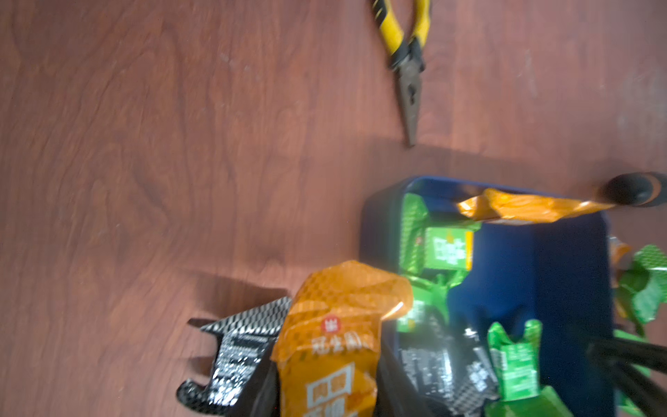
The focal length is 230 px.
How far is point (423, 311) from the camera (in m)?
0.17
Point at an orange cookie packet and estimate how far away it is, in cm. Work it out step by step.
Pixel: (325, 355)
Opposite edges: (283, 324), (378, 359)
Apparent size = sqrt((378 - 283)**2 + (359 - 324)**2) = 101 px
Actual size ~ 3.0 cm
Depth = focal length * actual size / apparent size = 230 * 3.0 / 101 = 6.8 cm
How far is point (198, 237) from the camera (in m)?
0.17
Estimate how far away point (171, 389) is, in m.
0.16
